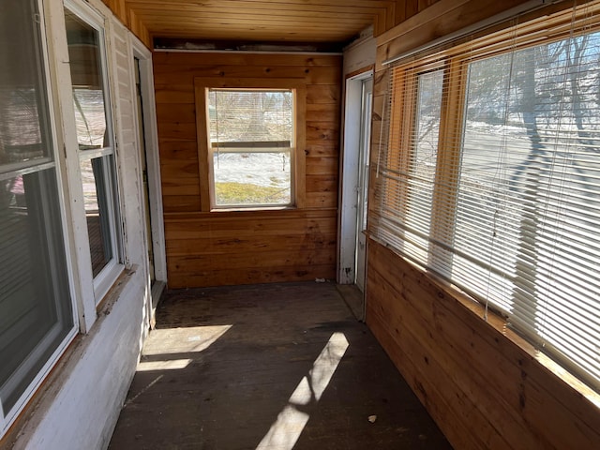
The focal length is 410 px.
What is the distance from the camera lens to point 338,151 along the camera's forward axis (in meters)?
4.02

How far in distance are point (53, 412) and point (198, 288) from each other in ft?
8.93

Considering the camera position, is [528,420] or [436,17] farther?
[436,17]

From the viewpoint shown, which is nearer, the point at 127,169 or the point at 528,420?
the point at 528,420

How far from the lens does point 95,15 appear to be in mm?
2066

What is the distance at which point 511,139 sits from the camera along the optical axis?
1603 millimetres

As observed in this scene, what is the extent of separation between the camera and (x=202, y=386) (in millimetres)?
2521

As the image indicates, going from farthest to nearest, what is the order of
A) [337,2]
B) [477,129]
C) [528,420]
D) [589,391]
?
[337,2] > [477,129] > [528,420] > [589,391]

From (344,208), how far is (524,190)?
8.26 feet

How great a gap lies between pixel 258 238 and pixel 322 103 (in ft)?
4.80

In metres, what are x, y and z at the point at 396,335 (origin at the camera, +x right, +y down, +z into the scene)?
(0.64, 0.73, 2.72)

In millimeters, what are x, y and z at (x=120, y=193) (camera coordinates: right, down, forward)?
(-1074, -188, 2441)

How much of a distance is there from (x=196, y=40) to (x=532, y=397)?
11.7ft

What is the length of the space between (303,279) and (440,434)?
232 cm

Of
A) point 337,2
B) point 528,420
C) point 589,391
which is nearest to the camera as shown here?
point 589,391

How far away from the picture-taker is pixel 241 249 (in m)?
4.11

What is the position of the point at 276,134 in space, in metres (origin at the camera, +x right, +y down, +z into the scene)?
(-0.23, -0.87, 3.94)

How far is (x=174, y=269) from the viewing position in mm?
4047

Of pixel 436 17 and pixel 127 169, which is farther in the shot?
pixel 127 169

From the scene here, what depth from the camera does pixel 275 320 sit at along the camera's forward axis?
3.39 m

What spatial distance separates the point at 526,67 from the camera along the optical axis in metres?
1.52

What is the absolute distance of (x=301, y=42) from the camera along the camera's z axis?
3760 mm

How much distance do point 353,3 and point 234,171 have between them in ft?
6.24
